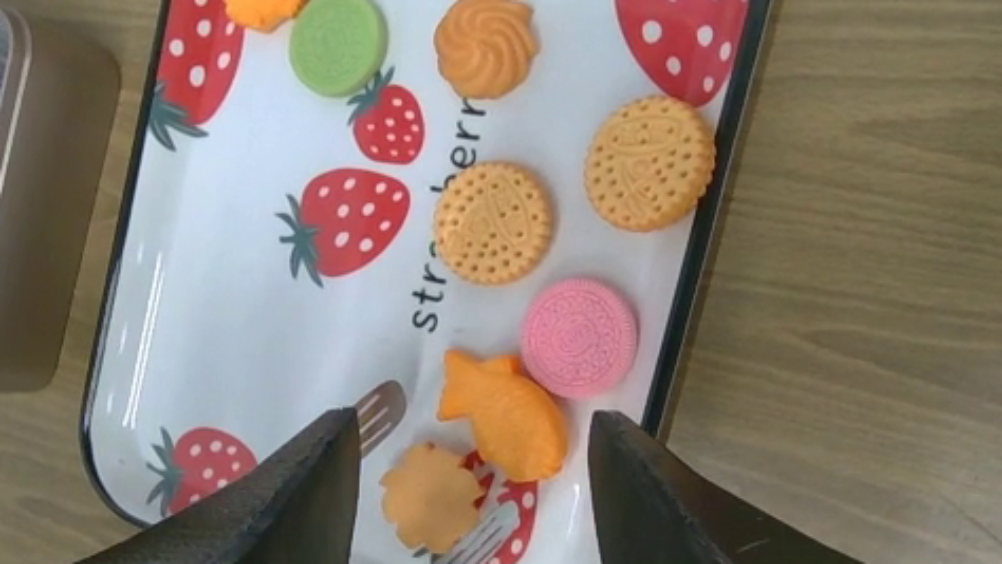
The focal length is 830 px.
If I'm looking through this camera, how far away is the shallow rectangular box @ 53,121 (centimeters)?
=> Around 37.9 cm.
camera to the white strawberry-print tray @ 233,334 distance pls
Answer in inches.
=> Around 14.8 in.
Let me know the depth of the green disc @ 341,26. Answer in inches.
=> Around 13.6 in.
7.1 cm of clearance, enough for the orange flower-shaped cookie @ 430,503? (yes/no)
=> Yes.
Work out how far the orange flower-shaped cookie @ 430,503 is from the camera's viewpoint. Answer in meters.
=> Around 0.320 m.
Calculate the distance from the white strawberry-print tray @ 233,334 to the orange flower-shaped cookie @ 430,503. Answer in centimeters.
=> Around 12.6 cm.
